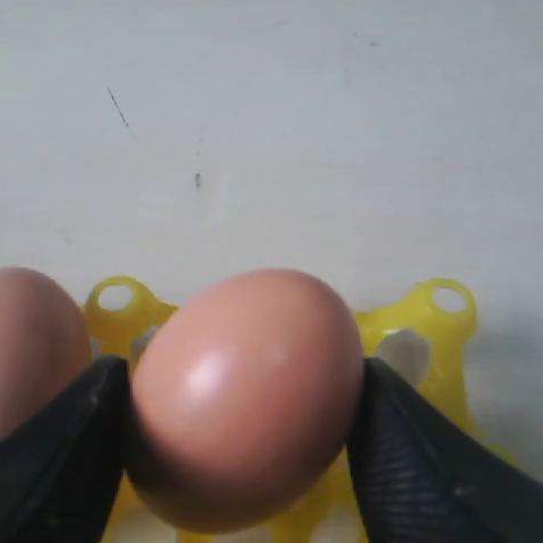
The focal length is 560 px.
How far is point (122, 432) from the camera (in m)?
0.11
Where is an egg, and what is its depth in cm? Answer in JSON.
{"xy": [248, 384], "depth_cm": 9.4}
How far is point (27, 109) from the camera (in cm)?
25.3
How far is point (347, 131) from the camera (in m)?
0.24
